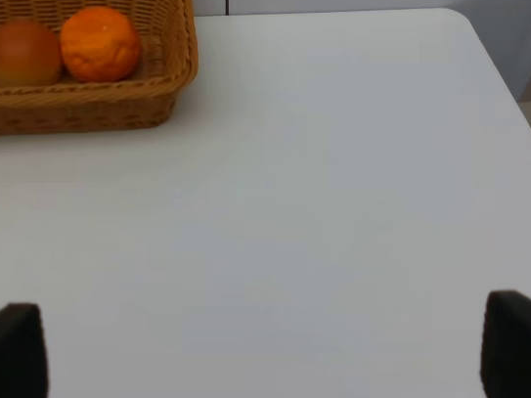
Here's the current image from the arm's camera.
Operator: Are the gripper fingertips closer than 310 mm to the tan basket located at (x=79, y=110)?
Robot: no
